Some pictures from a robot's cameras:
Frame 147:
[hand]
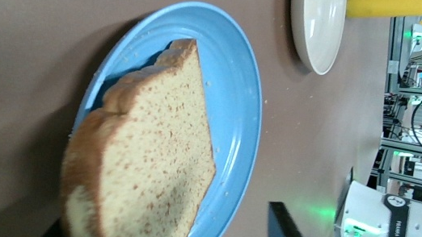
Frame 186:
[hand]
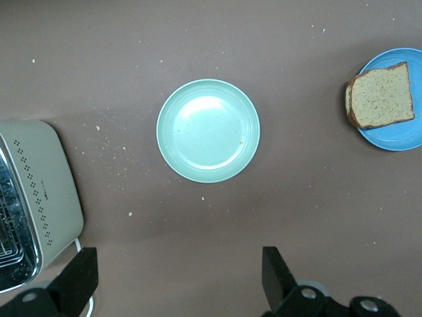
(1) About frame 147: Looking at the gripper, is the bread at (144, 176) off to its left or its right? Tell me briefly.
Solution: The bread at (144, 176)? left.
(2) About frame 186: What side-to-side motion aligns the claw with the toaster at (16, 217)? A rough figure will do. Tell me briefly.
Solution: About 0.24 meters to the left, I think.
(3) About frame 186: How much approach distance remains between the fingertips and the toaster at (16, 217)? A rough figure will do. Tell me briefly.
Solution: 0.22 meters forward.
